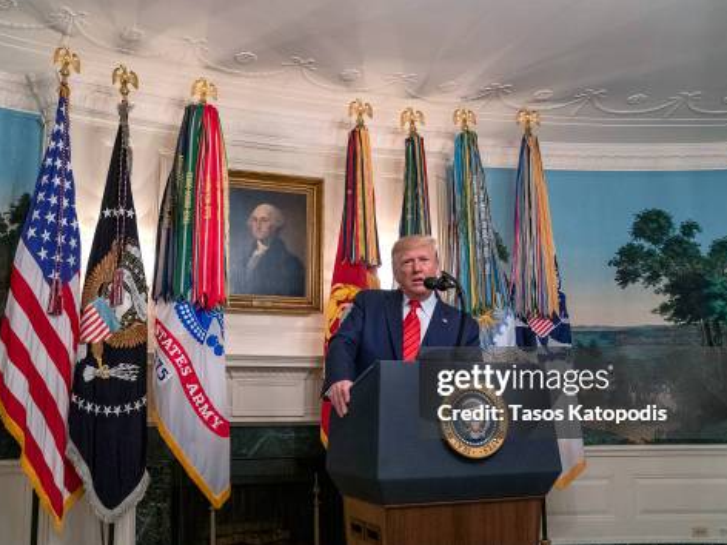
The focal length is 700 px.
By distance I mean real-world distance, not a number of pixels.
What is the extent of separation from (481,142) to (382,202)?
1035 mm

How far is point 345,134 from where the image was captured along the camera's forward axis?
5.07 metres

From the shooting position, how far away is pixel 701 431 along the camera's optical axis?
18.1 ft

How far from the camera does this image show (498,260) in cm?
481

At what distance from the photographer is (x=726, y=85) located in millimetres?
5056

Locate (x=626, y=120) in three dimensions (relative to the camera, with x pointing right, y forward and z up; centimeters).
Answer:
(201, 550, 116)

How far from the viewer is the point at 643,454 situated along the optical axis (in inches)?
212

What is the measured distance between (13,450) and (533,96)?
4.12 m

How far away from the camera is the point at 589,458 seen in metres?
5.34

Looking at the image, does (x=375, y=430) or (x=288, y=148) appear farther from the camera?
(x=288, y=148)

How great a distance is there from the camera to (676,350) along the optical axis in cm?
562

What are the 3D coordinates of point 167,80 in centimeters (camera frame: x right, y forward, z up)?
(-127, 452, 124)

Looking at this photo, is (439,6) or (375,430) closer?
(375,430)

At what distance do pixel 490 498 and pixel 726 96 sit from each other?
448 cm

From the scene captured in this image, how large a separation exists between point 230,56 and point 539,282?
255cm

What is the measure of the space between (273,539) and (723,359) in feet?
12.5

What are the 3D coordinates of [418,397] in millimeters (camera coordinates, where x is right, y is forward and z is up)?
(137, 1763, -316)

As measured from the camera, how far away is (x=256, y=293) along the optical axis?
4.64m

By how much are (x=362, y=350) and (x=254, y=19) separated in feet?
7.97

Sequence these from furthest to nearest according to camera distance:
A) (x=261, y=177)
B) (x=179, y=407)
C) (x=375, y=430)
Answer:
(x=261, y=177), (x=179, y=407), (x=375, y=430)

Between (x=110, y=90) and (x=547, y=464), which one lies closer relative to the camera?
(x=547, y=464)

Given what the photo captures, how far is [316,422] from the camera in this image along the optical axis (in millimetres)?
4556

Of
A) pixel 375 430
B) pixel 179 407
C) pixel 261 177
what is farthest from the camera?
pixel 261 177
